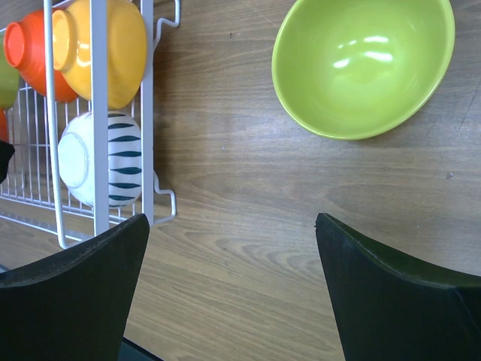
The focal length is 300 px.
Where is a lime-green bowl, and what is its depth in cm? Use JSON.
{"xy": [358, 64], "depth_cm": 22.4}
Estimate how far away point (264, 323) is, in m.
0.31
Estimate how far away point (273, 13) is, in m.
0.27
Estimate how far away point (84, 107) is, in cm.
43.9
